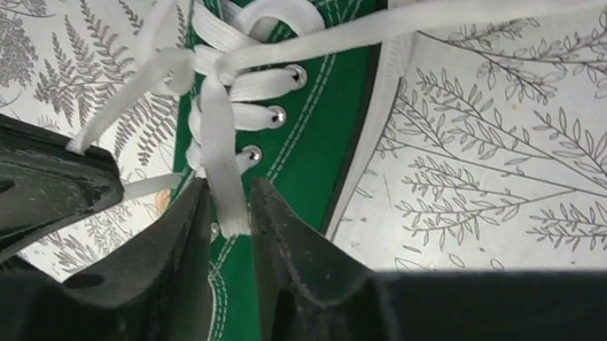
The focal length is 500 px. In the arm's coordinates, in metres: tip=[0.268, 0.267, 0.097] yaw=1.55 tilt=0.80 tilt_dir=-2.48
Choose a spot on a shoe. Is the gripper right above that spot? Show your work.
Shoe: at (286, 70)
Spot straight below the gripper: (308, 139)
Error right in the picture: about -0.006 m
Error up in the picture: about 0.028 m
Picture right, in the arm's axes = (cos(yaw), sin(yaw)) = (cos(1.55), sin(1.55)) = (0.021, 1.000)
Picture up, in the arm's axes = (-sin(yaw), cos(yaw)) = (-1.000, 0.021)
Move = error right * picture right + error up * picture up = -0.006 * (0.021, 1.000) + 0.028 * (-1.000, 0.021) = (-0.028, -0.005) m
Target = tip + move = (0.268, 0.267) + (-0.028, -0.005) = (0.240, 0.262) m
Distance to move = sqrt((-0.028)^2 + (-0.005)^2) = 0.028 m
Lined up (within 0.02 m)? 0.028 >= 0.02, so no
